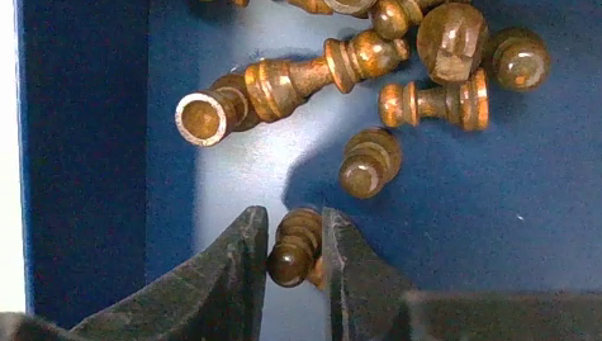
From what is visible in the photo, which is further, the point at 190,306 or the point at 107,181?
the point at 107,181

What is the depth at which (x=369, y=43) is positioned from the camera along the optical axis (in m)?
0.134

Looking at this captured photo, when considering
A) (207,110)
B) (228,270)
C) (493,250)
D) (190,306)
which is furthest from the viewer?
(493,250)

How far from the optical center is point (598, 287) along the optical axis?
0.150 meters

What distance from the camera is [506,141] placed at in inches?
5.74

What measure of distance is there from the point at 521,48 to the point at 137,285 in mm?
134

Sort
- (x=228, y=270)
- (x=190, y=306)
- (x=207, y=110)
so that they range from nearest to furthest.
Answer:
(x=190, y=306) → (x=228, y=270) → (x=207, y=110)

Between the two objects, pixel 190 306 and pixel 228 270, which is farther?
pixel 228 270

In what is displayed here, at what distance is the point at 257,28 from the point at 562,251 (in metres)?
0.105

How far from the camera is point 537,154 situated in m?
0.145

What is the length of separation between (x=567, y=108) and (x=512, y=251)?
0.042 meters

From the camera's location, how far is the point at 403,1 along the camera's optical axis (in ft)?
0.412

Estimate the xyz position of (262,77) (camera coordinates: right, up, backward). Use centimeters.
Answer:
(-1.0, 2.4, -14.1)

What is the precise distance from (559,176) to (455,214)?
29mm

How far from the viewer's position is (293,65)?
0.143m

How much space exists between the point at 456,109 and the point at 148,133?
9.3 centimetres

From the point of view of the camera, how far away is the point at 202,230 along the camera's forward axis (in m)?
0.176

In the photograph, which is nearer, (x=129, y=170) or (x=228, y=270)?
(x=228, y=270)

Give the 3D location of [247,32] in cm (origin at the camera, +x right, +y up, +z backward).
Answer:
(-1.5, 3.9, -15.4)

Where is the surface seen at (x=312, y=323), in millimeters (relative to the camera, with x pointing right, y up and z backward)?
(4, -48, -176)

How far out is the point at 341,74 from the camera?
0.137 metres

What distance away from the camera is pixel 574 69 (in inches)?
5.38

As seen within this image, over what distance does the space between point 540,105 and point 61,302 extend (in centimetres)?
13.1
